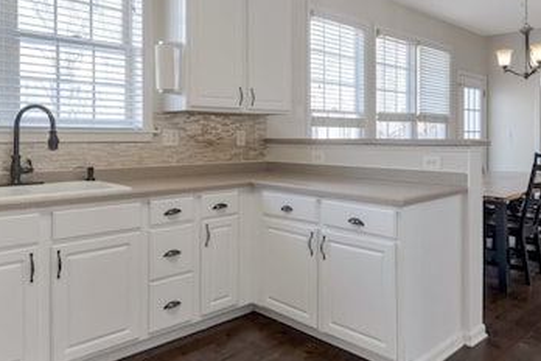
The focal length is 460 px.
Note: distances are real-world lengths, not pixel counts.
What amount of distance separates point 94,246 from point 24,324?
0.41m

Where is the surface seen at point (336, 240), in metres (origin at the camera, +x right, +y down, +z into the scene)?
(0.36, 0.31, 2.47)

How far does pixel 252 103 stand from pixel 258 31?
51 cm

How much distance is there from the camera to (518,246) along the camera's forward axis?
3584mm

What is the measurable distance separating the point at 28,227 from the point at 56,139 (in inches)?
25.2

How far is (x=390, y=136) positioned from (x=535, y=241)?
1.95 m

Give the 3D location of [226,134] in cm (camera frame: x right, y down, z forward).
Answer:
(-32, -36, 361)

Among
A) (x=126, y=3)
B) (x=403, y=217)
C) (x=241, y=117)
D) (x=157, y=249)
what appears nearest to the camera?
(x=403, y=217)

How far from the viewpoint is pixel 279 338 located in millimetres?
2779

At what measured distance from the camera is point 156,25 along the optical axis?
3174 millimetres

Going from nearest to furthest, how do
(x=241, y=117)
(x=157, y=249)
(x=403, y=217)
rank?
1. (x=403, y=217)
2. (x=157, y=249)
3. (x=241, y=117)

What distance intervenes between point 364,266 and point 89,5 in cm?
228

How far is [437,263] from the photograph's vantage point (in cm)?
236

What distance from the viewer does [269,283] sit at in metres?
2.96

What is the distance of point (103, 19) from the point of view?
302 centimetres

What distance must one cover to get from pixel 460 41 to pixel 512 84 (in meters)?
1.17

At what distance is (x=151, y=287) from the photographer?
8.63 feet

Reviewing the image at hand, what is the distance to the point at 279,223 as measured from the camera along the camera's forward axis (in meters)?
2.84

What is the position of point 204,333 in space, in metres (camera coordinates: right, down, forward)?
(-0.37, 0.90, 2.91)

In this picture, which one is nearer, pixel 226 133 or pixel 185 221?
pixel 185 221

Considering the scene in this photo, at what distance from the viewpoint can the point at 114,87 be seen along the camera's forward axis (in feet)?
10.2

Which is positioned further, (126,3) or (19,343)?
(126,3)

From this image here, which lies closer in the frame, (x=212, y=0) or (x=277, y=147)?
(x=212, y=0)
